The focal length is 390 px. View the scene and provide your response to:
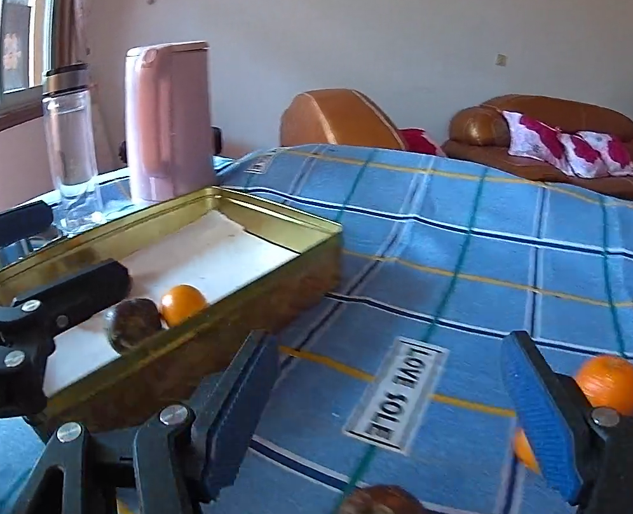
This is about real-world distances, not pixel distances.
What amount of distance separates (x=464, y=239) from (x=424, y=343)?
171 millimetres

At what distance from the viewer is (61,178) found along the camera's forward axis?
41.4cm

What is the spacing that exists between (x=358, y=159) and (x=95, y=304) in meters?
0.43

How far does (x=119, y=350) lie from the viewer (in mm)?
231

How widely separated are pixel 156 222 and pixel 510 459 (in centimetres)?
38.1

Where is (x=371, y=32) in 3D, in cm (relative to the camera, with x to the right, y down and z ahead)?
(31.6, -149.2, 227.8)

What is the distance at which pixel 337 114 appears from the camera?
55.84 inches

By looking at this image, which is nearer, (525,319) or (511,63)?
(525,319)

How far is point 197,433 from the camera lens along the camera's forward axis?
7.6cm

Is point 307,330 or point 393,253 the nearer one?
point 307,330

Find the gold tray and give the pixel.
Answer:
(230, 299)

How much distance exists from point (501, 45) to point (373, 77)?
1056 mm

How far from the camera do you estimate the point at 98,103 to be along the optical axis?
2.11 meters

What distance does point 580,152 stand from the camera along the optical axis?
6.843 ft

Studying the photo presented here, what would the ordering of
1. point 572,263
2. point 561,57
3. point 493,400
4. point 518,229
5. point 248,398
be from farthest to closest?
point 561,57 > point 518,229 > point 572,263 > point 493,400 > point 248,398

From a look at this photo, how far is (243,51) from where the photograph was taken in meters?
2.25

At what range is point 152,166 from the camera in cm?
44.7

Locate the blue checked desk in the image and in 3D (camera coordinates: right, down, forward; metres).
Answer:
(605, 266), at (0.294, 0.014, 0.321)

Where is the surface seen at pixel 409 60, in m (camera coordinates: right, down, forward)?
(0.602, -1.359, 2.390)
